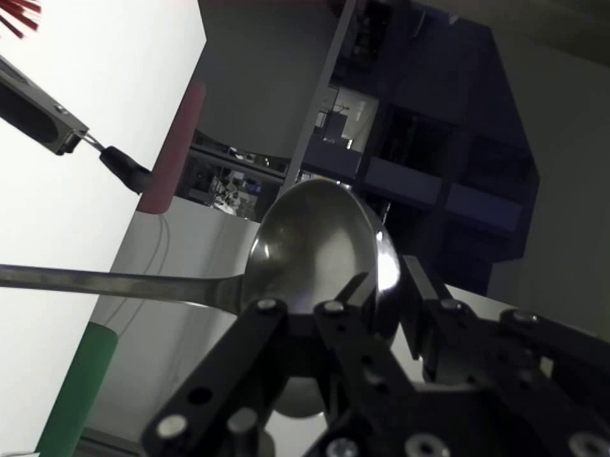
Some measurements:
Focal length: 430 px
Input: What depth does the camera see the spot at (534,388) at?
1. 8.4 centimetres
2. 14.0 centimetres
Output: 1.
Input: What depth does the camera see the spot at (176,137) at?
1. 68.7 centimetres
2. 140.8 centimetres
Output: 2.
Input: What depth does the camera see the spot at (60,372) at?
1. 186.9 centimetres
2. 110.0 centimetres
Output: 2.
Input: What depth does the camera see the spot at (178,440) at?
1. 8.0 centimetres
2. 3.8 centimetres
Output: 1.
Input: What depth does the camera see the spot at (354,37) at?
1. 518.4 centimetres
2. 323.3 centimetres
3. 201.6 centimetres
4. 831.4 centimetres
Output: 2.
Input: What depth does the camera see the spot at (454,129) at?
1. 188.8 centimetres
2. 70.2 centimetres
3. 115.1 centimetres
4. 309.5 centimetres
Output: 4.
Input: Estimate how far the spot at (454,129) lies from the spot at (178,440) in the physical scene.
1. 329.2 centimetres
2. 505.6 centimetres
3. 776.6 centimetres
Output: 1.
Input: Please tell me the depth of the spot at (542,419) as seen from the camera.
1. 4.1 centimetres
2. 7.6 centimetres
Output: 2.
